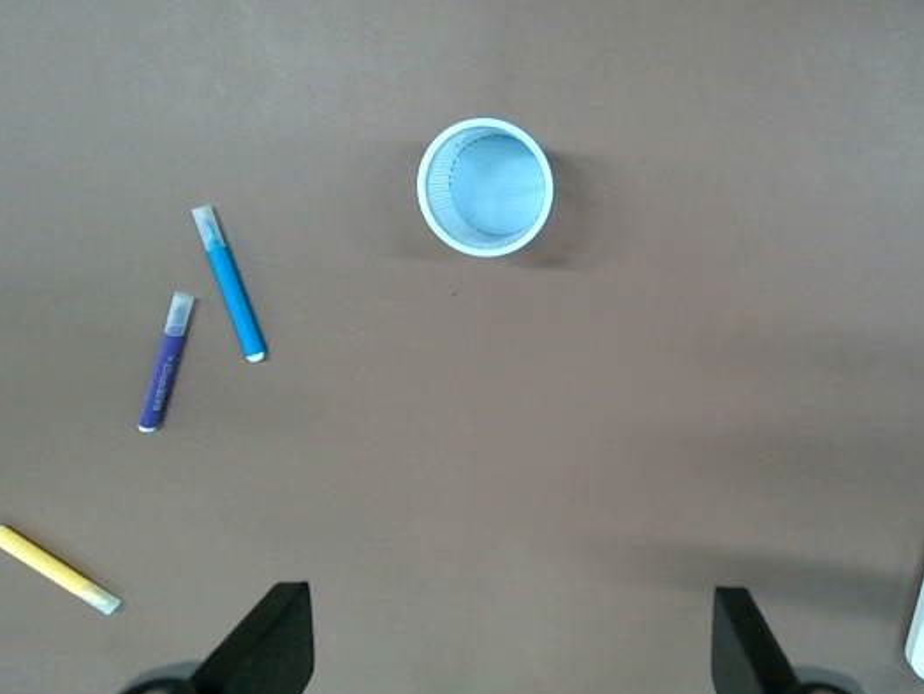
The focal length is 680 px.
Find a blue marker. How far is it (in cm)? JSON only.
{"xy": [231, 286], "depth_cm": 56.6}
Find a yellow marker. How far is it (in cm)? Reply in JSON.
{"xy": [62, 568], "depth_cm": 64.2}
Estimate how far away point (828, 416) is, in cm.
59.2
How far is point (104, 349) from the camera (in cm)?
59.2
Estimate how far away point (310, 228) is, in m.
0.560
